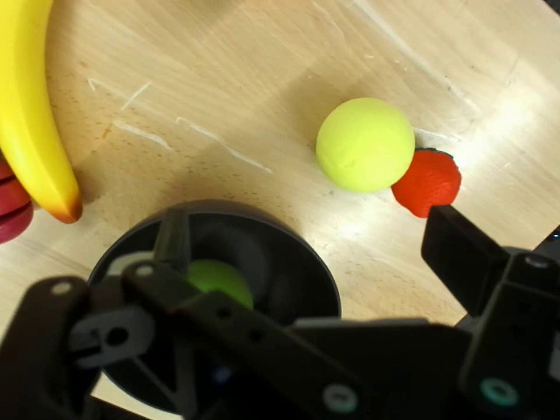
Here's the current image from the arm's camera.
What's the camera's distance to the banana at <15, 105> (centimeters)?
About 24.0 centimetres from the camera.
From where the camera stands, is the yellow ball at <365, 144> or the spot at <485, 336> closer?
Should be the spot at <485, 336>.
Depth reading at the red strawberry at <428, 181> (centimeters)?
The depth is 29.2 centimetres.
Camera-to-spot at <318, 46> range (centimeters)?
About 29.0 centimetres from the camera.
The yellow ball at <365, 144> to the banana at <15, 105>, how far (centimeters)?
They're about 20.8 centimetres apart.
